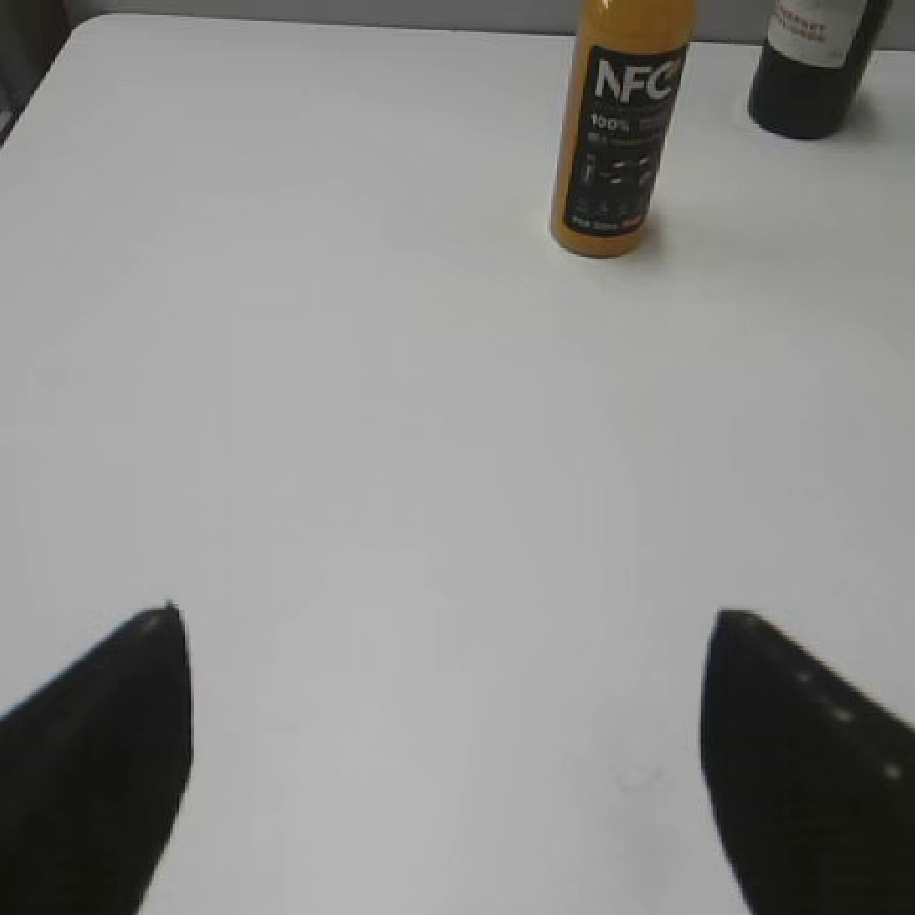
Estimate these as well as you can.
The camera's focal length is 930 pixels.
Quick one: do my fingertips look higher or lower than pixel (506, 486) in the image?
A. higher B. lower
B
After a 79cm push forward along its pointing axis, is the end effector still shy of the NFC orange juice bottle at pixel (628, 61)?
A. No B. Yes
A
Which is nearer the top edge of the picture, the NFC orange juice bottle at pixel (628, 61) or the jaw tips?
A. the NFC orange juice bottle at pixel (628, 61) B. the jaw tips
A
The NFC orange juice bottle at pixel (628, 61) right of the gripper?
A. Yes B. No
A
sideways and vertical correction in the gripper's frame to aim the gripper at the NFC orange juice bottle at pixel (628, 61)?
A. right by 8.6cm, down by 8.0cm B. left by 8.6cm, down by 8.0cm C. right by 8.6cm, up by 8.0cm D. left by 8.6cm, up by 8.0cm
C
